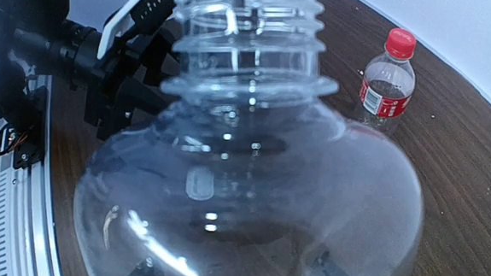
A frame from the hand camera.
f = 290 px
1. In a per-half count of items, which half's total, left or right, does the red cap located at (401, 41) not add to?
left
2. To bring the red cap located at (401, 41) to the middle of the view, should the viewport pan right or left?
right
